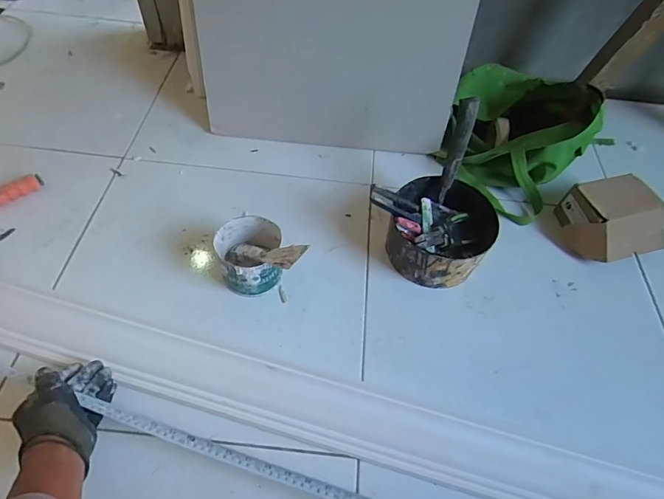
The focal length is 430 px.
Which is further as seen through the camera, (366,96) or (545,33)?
(545,33)

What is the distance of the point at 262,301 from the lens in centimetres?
68.8

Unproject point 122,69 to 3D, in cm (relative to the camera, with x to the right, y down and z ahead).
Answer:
(-51.9, -44.4, 105.3)

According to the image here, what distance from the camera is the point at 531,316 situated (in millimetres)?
731

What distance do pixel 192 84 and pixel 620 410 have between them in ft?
3.43

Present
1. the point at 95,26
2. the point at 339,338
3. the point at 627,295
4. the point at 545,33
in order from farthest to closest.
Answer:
the point at 95,26
the point at 545,33
the point at 627,295
the point at 339,338

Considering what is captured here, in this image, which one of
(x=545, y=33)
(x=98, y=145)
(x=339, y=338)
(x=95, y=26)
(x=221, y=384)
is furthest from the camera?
(x=95, y=26)

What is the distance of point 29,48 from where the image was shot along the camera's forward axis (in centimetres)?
103.9

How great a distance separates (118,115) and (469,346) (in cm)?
84.9

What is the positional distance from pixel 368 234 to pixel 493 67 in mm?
442

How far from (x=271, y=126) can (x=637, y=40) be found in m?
0.72

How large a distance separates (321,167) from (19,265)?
0.55 m

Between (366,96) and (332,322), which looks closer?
(332,322)

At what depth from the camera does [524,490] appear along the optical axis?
55.4 centimetres

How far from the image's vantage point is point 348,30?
808 mm

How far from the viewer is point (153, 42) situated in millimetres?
1094

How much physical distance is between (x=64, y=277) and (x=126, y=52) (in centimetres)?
66.9

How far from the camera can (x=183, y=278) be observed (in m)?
0.70

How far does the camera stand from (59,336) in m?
0.63

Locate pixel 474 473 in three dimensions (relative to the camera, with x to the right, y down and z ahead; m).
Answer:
(0.188, 0.296, 0.563)

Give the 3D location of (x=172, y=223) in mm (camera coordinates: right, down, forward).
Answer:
(-289, -47, 772)

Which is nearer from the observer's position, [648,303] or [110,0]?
[648,303]

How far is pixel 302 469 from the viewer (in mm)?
550
